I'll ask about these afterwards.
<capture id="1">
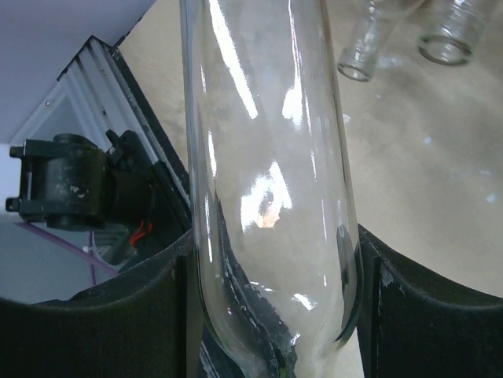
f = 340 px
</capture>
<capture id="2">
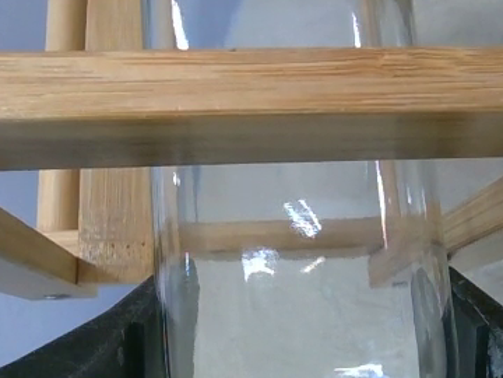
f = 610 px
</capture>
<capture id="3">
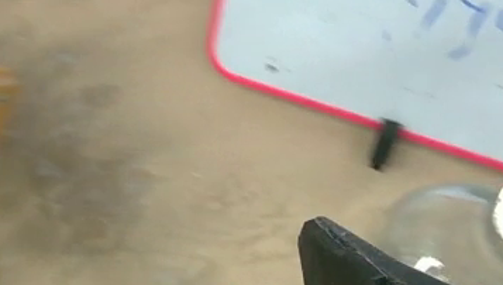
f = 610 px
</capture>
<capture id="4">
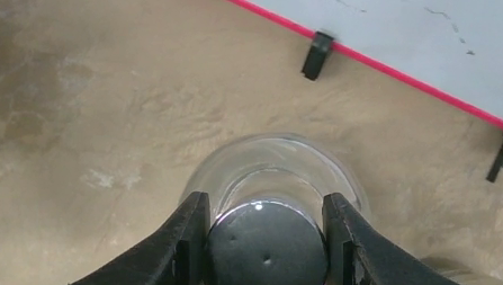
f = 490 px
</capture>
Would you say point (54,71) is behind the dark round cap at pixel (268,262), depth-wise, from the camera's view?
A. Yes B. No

A

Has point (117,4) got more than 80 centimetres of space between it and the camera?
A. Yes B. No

B

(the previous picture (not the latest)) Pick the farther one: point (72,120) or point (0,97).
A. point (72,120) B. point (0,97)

A

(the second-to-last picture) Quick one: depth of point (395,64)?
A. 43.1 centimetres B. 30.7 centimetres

A

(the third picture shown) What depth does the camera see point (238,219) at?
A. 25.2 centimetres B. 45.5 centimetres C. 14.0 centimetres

B

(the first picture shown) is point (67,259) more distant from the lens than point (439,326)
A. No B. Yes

B

